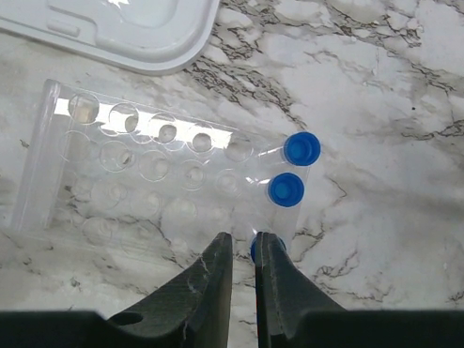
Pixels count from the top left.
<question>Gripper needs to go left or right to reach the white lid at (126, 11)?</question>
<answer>Left.</answer>
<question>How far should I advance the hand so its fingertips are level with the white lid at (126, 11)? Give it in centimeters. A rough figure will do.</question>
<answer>13 centimeters.</answer>
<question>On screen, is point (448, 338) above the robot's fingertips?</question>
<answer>No.</answer>
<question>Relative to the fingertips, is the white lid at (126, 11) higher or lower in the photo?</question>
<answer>Higher.</answer>
